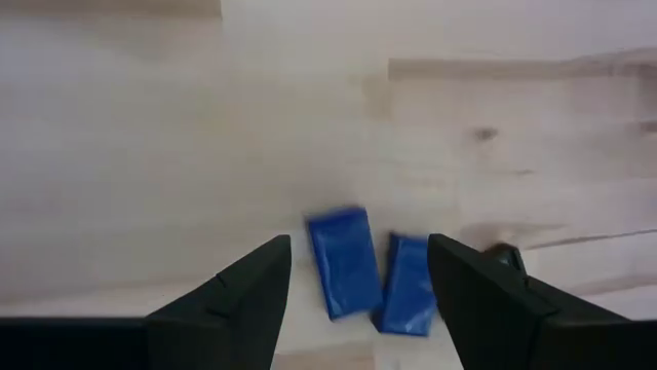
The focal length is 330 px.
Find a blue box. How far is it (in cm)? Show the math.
Pixel: (339, 229)
Edge pixels: (334, 210), (358, 311)
Size in pixels = sqrt((358 - 334)^2 + (311 - 210)^2) = 104 px
Actual size ≈ 6.1 cm
Distance from the camera = focal length * actual size / size in pixels = 330 * 6.1 / 104 = 19.4 cm
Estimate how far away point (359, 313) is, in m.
0.21
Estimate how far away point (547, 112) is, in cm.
22.9
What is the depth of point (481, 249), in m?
0.23
